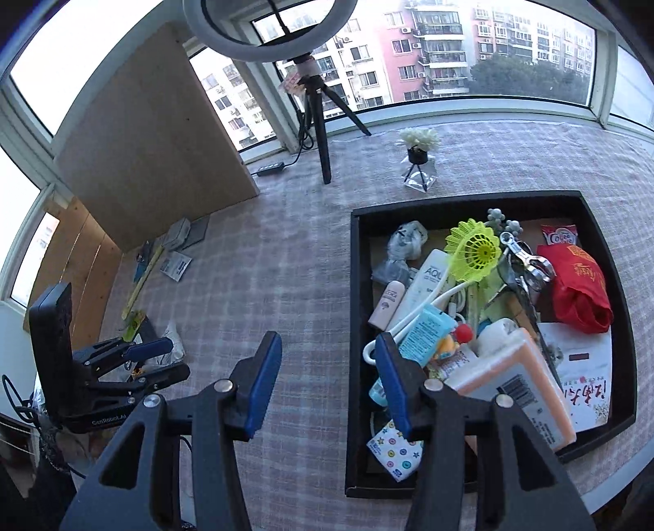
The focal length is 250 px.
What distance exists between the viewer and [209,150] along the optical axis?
370mm

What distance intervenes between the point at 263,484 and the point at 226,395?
265mm

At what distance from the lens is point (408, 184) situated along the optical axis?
0.344m

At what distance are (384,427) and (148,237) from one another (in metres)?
0.662

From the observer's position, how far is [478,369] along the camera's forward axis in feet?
0.456

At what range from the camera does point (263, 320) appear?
12.57 inches

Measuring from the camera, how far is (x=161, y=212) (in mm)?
471

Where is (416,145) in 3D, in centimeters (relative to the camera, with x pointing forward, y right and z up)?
(28.2, 11.5, 16.5)

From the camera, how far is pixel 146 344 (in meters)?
0.201

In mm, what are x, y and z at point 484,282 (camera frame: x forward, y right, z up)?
(225, 163, -11)

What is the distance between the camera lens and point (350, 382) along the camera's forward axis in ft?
0.682

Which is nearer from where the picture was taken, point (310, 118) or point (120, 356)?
point (120, 356)

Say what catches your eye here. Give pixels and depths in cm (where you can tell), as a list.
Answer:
- black tray (355,326): 23.1 cm
- checked tablecloth (286,265): 34.8 cm
- metal clip (527,261): 19.0 cm
- crumpled clear plastic bag (402,245)

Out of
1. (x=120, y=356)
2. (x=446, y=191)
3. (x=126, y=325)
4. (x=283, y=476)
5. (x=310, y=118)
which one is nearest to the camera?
(x=120, y=356)

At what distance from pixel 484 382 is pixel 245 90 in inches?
23.06

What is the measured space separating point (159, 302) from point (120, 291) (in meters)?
0.234

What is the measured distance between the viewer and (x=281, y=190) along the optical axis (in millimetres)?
432

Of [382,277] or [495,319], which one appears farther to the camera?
[382,277]
